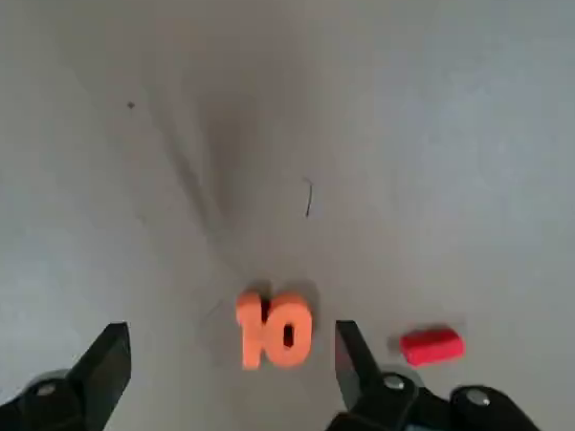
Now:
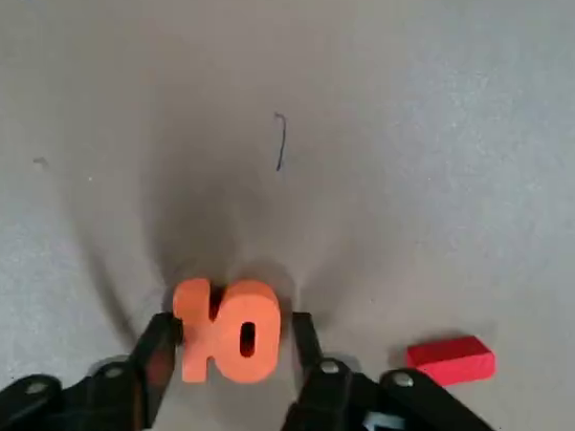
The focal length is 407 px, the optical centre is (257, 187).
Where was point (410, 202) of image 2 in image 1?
[399, 235]
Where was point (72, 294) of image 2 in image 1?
[162, 306]
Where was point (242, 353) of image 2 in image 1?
[285, 345]
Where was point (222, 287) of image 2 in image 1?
[269, 300]
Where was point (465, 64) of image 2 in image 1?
[436, 139]
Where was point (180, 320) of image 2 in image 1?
[241, 325]
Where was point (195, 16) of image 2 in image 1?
[248, 115]
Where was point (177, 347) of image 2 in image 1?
[239, 343]
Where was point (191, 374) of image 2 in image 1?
[249, 361]
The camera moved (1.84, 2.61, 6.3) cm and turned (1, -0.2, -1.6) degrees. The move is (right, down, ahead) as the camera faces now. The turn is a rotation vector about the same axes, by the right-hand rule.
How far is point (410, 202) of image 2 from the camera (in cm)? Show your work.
Same point in image 1: (399, 235)
Lens distortion: small
Corrected for the turn = (399, 235) rotated by (-1, 0.2, 1.6) degrees = (399, 246)
Shift in y = 246 − 202 = 44 px
Pixels from centre = 246 − 187 = 59 px
Depth = (focal length × move down − pixels from centre × move ahead) / shift = (407 × 2.61 − 59 × 6.3) / 44 = (1062.27 − 371.7) / 44 = 690.57 / 44 = 15.7 cm
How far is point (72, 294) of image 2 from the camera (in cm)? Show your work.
Same point in image 1: (162, 306)
Lens distortion: small
Corrected for the turn = (162, 306) rotated by (-1, 0.2, 1.6) degrees = (160, 311)
Shift in x = 160 − 72 = 88 px
Pixels from centre = 160 − 257 = -97 px
Depth = (focal length × move right − pixels from centre × move ahead) / shift = (407 × 1.84 − (-97) × 6.3) / 88 = (748.88 − (-611.1)) / 88 = 1359.98 / 88 = 15.5 cm
